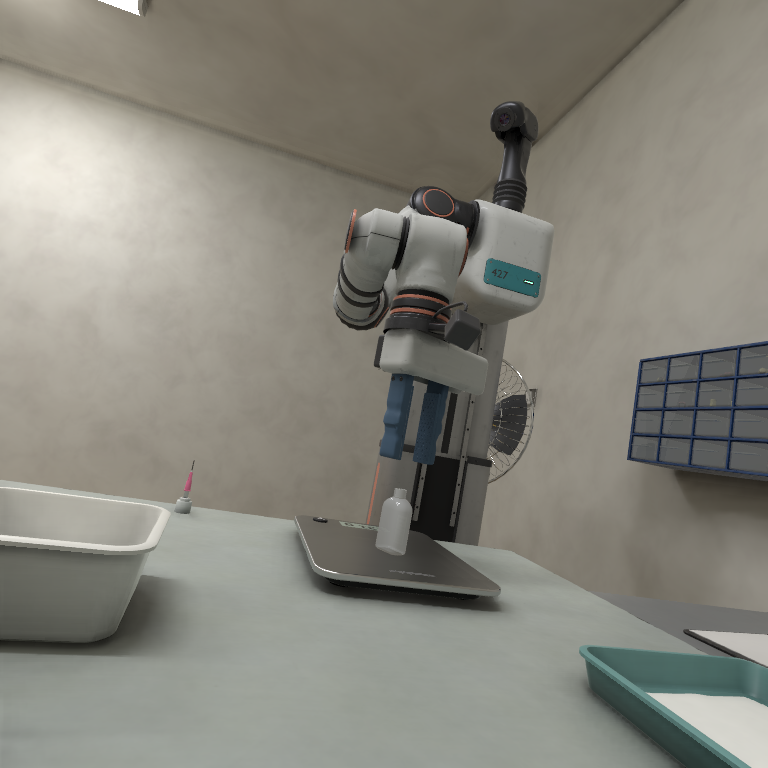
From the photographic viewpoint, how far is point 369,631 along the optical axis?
1.030ft

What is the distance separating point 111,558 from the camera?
233mm

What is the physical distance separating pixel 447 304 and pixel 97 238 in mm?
3190

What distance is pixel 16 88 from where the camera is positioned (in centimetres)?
287.7

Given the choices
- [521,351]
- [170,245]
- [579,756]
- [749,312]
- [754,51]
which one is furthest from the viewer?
[170,245]

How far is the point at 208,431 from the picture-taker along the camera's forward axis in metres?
3.042

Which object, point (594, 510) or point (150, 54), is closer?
point (594, 510)

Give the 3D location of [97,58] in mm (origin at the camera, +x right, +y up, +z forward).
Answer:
(-1638, 1861, 2707)

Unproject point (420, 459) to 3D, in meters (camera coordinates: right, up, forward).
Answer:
(0.038, -0.079, 0.498)

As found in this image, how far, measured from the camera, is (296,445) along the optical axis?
318.3 cm

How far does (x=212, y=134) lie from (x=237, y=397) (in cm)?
176.9

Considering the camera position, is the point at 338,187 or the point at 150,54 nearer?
the point at 150,54

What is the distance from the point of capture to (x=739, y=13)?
4.988 feet

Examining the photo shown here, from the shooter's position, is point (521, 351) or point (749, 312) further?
point (521, 351)

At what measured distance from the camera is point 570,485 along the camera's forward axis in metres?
1.816

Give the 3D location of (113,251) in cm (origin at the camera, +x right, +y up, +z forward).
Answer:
(-169.2, 82.9, 296.2)

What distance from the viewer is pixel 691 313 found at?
4.767 ft

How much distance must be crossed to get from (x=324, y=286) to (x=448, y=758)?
10.646 feet

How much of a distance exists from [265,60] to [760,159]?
229.4cm

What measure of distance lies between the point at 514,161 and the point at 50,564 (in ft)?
3.260

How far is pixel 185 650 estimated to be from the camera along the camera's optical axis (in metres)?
0.246

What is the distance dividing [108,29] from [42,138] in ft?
2.797

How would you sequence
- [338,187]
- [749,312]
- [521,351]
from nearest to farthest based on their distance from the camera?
[749,312] → [521,351] → [338,187]
